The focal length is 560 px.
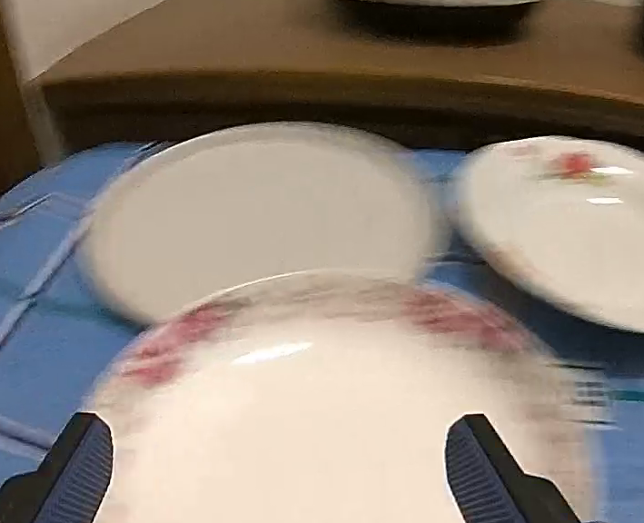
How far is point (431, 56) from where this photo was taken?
1.353 feet

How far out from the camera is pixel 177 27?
519 millimetres

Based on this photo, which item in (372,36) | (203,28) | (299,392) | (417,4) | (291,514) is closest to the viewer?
(291,514)

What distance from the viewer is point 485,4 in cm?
40.7

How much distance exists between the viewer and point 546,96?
37.1cm

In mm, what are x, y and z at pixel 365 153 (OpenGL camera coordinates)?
(30, 72, -368)

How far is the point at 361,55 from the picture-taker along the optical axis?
0.416m

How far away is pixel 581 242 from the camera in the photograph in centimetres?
29.4

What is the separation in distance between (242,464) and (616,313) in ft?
0.614

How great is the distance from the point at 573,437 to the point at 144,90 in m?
0.394

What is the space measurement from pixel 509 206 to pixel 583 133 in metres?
0.139

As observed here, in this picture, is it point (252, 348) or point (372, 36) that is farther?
point (372, 36)

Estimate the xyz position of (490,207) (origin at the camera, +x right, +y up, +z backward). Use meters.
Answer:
(0.091, 0.029, -0.293)

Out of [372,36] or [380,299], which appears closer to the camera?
[380,299]

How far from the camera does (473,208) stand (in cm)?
28.0

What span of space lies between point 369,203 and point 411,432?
159mm

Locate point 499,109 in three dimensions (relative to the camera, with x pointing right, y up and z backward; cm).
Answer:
(13.0, 11.0, -38.2)

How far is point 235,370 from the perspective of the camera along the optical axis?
221 millimetres

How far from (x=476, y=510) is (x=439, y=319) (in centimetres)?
13.1

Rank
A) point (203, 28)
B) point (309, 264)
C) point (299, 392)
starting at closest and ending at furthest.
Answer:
point (299, 392) → point (309, 264) → point (203, 28)

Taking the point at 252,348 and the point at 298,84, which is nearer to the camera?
the point at 252,348

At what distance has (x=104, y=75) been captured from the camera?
42.1cm

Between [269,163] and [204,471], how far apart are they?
0.227 m
